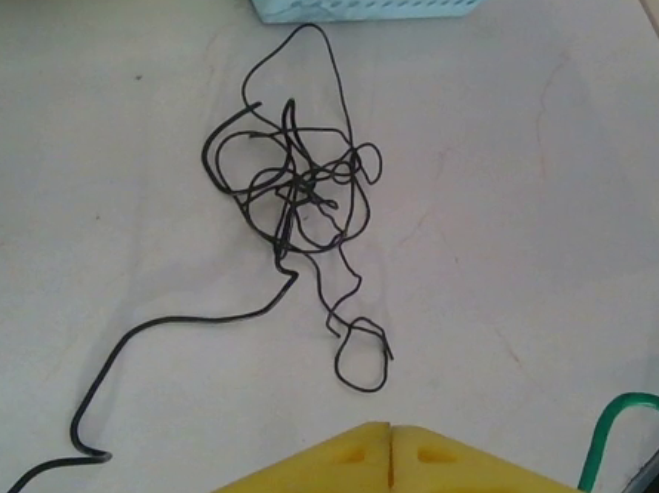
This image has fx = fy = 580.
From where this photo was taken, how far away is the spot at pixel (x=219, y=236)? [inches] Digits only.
11.9
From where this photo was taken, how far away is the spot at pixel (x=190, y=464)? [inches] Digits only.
10.4
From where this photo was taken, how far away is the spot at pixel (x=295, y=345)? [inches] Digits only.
12.0
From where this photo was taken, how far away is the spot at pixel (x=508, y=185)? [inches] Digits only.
16.6
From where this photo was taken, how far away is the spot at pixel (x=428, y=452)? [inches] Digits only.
3.1
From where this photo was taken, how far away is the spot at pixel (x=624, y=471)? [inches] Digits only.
15.5
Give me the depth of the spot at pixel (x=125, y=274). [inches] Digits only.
10.8
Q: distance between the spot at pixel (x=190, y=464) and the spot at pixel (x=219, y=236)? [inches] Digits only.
4.3
